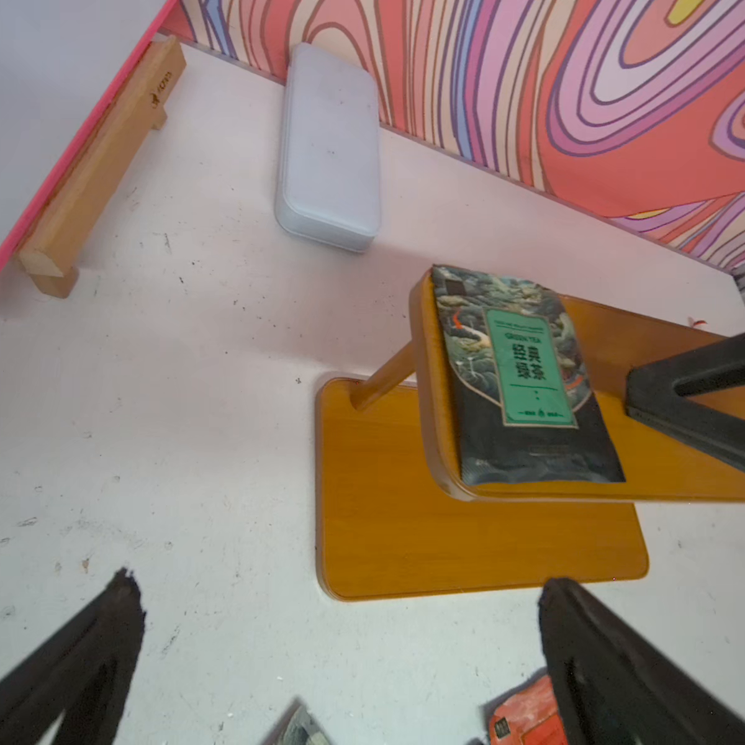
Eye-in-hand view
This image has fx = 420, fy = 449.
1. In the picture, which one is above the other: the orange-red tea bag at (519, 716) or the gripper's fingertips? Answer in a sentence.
In the picture, the gripper's fingertips are above the orange-red tea bag at (519, 716).
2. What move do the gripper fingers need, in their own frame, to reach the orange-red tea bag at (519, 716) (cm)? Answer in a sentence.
You'd move 11.5 centimeters to the right, 22.0 centimeters down and 8.1 centimeters forward.
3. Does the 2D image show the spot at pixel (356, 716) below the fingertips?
Yes.
